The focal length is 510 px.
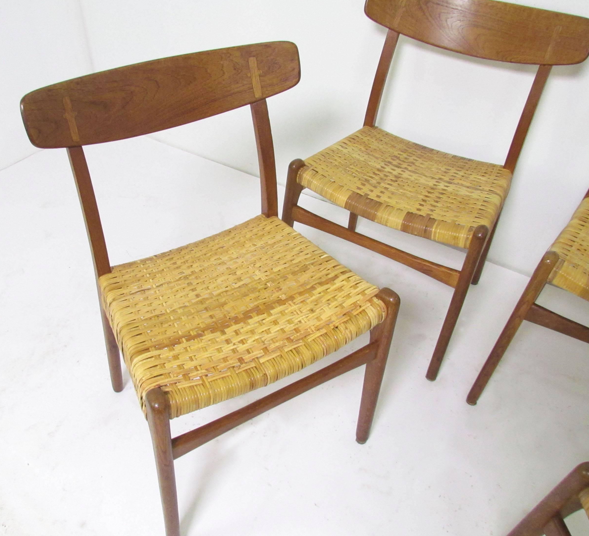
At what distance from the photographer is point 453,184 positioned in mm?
1257

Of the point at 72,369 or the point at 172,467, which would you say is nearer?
the point at 172,467

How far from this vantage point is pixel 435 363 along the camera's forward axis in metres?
1.30

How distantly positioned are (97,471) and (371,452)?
61cm

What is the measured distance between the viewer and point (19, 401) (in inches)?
48.6

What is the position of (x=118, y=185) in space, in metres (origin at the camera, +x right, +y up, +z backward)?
(-0.68, 0.32, -1.99)

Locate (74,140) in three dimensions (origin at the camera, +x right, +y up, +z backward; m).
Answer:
(-0.38, 0.22, -0.88)

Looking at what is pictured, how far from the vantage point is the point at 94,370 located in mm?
1317

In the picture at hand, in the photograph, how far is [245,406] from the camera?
86 centimetres

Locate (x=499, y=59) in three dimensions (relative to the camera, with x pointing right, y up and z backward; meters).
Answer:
(0.51, 0.51, -1.27)

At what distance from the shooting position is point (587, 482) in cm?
66

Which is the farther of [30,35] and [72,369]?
[30,35]

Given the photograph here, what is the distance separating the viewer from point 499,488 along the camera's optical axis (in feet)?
3.68

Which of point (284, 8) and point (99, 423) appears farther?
point (284, 8)

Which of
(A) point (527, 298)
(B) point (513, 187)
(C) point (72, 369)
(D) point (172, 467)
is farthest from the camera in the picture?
(B) point (513, 187)

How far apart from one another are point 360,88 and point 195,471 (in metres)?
1.25

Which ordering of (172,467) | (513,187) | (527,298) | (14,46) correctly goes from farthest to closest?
(14,46) → (513,187) → (527,298) → (172,467)

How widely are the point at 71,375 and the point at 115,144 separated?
4.17 ft

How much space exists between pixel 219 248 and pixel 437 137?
2.88ft

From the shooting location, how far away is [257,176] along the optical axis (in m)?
2.08

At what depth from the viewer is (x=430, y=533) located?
3.41ft

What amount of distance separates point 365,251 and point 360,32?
682mm

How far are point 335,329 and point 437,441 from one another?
491 mm
